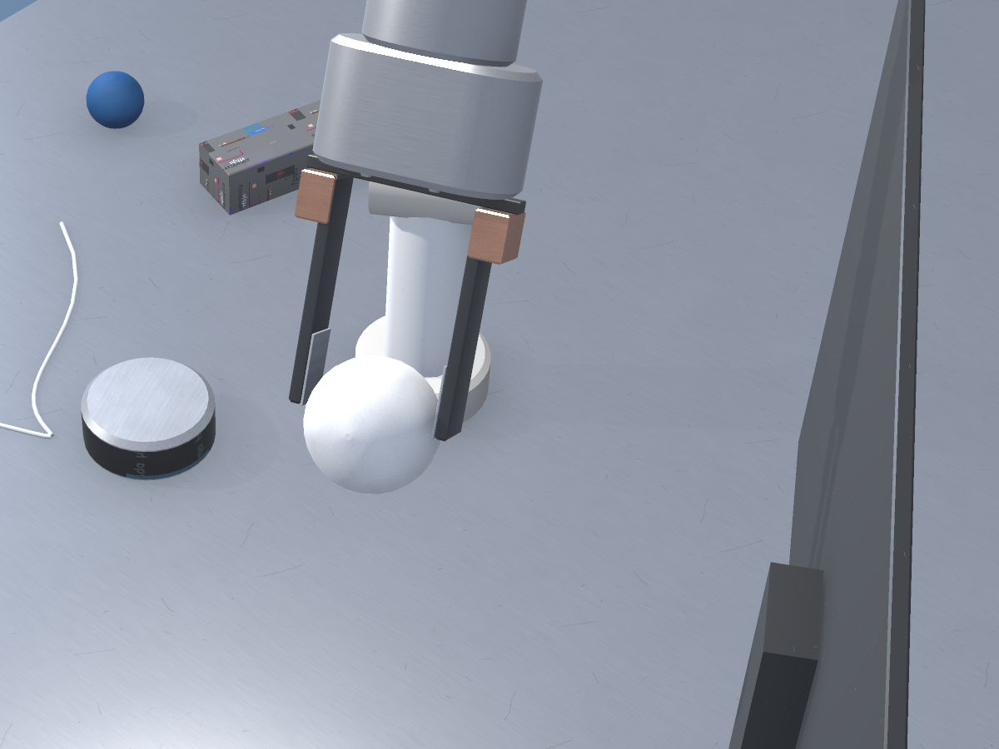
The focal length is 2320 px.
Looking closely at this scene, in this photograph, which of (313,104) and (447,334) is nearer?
(447,334)

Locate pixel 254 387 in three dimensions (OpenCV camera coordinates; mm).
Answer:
(-164, 9, 1547)

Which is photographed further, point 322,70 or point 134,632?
point 322,70

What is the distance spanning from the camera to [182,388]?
149.2cm

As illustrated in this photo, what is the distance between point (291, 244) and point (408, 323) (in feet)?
0.660

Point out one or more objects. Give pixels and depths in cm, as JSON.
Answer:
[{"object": "can", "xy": [148, 419], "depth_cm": 147.0}]

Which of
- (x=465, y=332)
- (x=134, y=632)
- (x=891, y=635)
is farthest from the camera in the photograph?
(x=134, y=632)

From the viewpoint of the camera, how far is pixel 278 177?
5.502 ft

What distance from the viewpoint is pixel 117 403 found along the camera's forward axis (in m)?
1.478

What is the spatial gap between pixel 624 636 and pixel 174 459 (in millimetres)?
306

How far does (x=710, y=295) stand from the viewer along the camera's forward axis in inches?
64.79

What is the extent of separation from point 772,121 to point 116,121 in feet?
1.646

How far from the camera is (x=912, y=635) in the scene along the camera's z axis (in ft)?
4.691

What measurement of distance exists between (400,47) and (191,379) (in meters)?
0.502

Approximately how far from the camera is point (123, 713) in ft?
4.414

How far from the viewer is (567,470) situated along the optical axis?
151.1cm

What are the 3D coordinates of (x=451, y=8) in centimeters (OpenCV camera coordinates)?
(-2.1, -16.4, 103.7)

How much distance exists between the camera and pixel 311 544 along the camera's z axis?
144.9 cm
